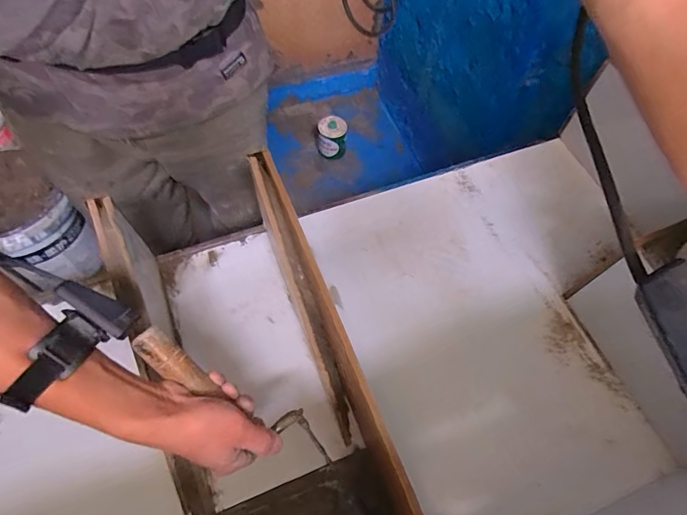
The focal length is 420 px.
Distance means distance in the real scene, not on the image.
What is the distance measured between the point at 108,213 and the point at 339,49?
1.254m

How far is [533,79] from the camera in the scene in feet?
3.023

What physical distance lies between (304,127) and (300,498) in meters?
1.328

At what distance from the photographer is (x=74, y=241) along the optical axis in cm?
117.2

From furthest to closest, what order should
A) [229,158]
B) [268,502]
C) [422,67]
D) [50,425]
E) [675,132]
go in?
[422,67] > [229,158] > [50,425] > [268,502] > [675,132]

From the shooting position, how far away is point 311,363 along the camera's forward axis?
2.006 feet

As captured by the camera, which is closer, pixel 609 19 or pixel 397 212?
pixel 609 19

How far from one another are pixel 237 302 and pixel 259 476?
244mm

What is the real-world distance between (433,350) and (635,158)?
520 mm

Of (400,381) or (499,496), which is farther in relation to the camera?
(400,381)

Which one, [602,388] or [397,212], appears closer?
[602,388]

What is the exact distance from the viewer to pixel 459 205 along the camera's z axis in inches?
29.66

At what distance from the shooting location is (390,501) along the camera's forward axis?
52.7cm

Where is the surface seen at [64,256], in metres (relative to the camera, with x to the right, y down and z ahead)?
(-0.789, -0.004, 1.198)

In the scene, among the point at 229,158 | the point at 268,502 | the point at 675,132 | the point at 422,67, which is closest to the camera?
the point at 675,132

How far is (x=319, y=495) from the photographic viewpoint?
0.541m

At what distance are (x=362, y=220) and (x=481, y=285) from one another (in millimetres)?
225

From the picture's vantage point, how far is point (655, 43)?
0.449 feet

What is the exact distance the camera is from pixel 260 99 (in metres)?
0.634

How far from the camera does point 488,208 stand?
29.64 inches

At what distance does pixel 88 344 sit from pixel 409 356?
0.451 m

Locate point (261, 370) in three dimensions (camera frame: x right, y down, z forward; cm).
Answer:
(-11.6, 16.2, 60.3)

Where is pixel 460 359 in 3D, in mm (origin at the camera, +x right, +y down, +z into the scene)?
(181, 157, 655)
